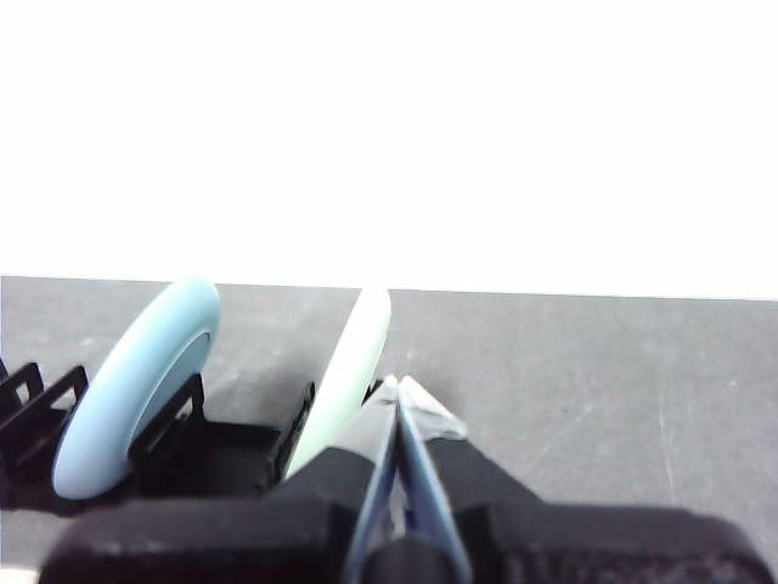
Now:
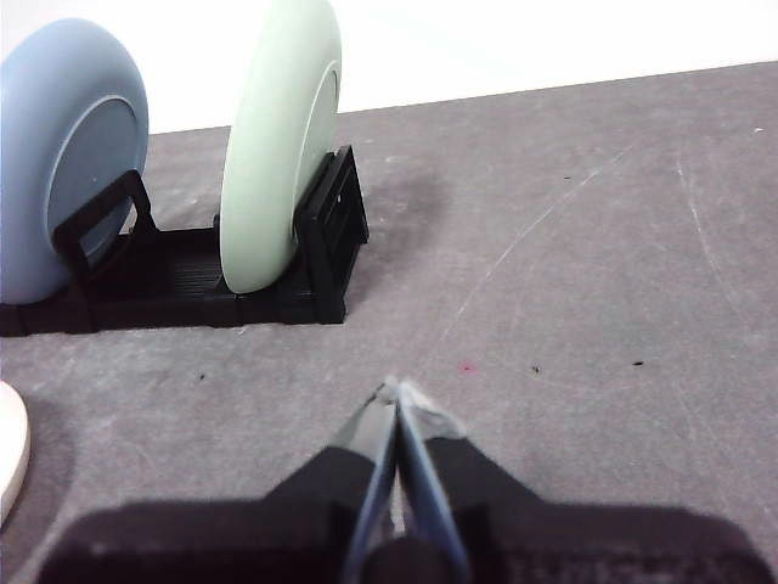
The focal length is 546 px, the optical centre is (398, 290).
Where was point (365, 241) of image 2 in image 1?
hidden
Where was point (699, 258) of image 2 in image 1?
hidden
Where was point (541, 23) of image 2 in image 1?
[552, 242]
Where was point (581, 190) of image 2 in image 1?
[576, 428]
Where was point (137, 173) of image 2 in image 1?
[200, 374]
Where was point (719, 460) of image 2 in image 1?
out of view
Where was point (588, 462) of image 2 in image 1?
out of view
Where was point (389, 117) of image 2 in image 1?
[413, 301]
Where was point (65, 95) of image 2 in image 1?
[168, 347]
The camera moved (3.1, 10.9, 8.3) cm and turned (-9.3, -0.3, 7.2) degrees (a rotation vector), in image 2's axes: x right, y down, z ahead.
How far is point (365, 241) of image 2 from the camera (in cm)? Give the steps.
Same point in image 1: hidden, so can't triangulate
Estimated depth: about 44.6 cm
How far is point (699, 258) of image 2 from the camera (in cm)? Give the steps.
Same point in image 1: hidden, so can't triangulate
Estimated depth: about 36.2 cm
